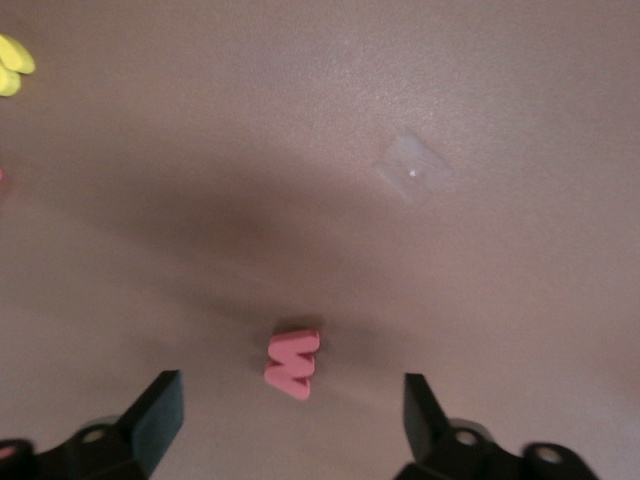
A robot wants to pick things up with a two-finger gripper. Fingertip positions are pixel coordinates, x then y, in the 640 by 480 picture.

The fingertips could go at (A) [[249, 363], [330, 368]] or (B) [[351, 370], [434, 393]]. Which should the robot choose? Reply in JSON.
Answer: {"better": "A", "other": "misses"}

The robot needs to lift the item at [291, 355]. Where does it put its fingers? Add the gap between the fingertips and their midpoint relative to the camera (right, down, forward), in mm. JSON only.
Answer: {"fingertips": [[246, 352], [334, 367]], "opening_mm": 46, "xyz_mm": [-16, 61, 198]}

